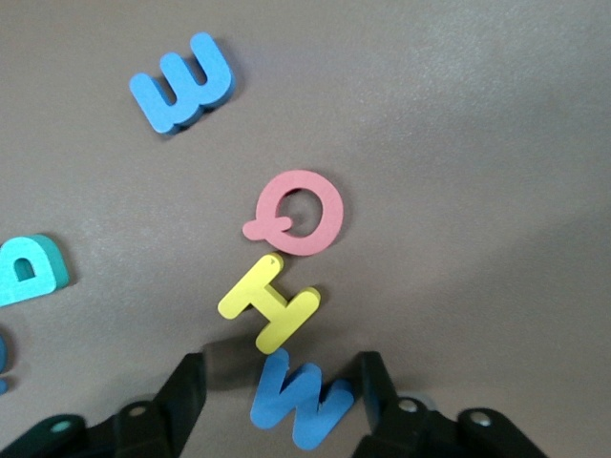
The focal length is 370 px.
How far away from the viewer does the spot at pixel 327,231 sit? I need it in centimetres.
It's about 13.8 cm away.
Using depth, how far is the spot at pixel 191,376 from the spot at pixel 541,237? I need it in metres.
The distance is about 0.143 m.
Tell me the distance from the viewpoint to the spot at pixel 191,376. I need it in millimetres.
Its depth is about 136 mm.
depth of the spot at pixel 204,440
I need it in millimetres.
It's roughly 159 mm from the lens.
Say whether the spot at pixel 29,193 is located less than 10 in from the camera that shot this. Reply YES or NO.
YES.
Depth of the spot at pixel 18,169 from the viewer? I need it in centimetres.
I'd estimate 15.2 cm.
